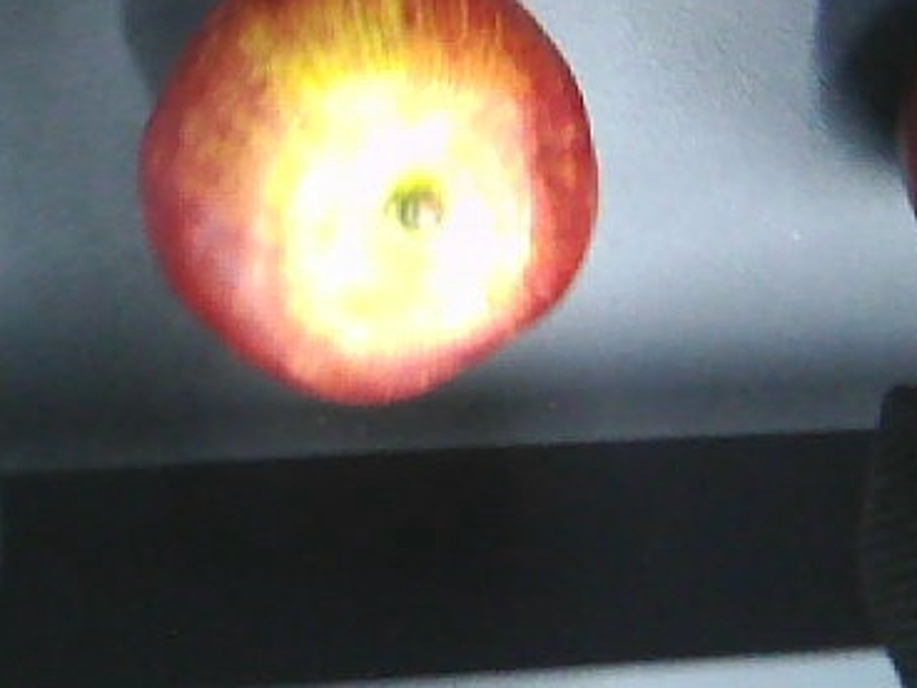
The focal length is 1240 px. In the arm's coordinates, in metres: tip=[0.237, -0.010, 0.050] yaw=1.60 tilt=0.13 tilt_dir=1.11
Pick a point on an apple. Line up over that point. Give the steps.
Apple: pixel (372, 160)
Going straight down, the gripper lands at: (378, 225)
Offset right in the picture ≈ -0.001 m
Offset up in the picture ≈ 0.009 m
Picture right, in the arm's axes = (cos(yaw), sin(yaw)) = (cos(1.60), sin(1.60)) = (-0.029, 1.000)
Picture up, in the arm's axes = (-sin(yaw), cos(yaw)) = (-1.000, -0.029)
Move = offset right · picture right + offset up · picture up = -0.001 · (-0.029, 1.000) + 0.009 · (-1.000, -0.029) = (-0.009, -0.001) m
Goal = tip + move = (0.237, -0.010) + (-0.009, -0.001) = (0.228, -0.011) m
Distance to move = √((-0.009)² + (-0.001)²) = 0.009 m
Lined up to begin with (within 0.02 m)? 0.009 < 0.02, so yes
